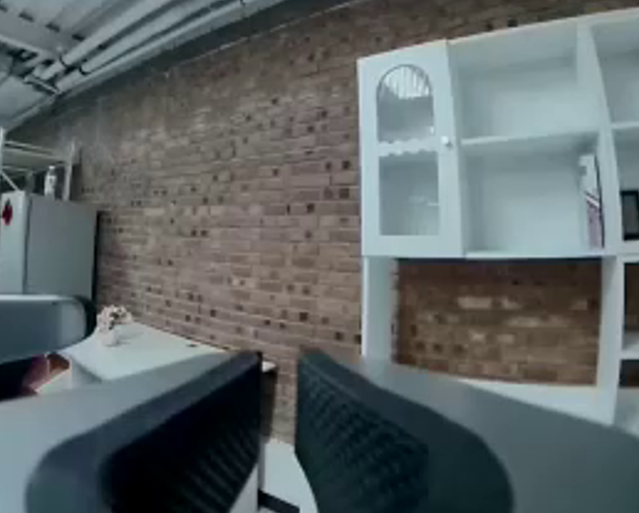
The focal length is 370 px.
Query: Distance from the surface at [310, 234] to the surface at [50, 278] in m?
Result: 1.7 m
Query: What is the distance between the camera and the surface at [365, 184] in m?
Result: 1.1 m
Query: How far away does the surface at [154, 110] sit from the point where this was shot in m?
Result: 2.1 m
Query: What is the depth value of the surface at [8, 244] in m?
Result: 1.9 m
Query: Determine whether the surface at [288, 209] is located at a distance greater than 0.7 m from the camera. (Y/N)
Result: Y
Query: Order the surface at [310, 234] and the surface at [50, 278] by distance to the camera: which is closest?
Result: The surface at [310, 234]
